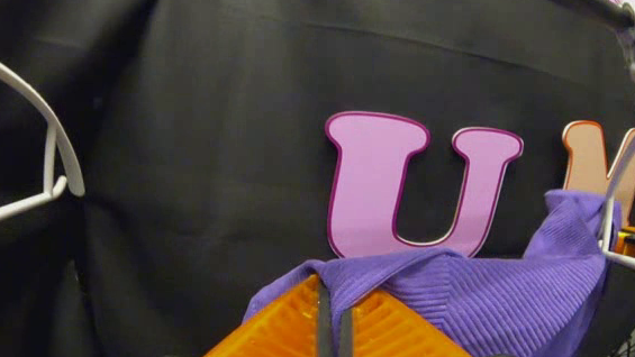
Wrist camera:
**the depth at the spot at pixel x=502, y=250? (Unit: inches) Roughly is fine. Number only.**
22

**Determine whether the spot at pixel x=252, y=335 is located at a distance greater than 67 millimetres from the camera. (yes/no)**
Yes.

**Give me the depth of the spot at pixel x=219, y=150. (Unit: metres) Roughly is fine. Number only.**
0.48

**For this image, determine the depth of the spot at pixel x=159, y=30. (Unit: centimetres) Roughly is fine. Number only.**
43

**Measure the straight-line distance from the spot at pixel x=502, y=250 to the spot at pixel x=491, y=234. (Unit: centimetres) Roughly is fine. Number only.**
5

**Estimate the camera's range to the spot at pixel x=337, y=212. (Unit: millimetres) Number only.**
534

